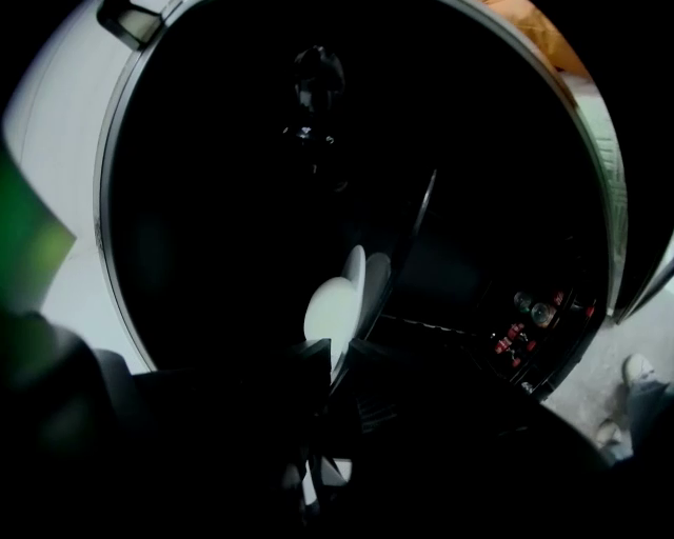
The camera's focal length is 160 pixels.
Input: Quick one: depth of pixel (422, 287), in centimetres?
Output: Around 36.6 cm
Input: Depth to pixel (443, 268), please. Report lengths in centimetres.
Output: Around 35.2 cm
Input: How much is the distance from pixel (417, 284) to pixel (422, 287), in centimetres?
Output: Around 1.9 cm
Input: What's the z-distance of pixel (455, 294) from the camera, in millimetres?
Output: Around 372 mm
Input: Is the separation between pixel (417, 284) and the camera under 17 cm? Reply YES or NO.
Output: NO
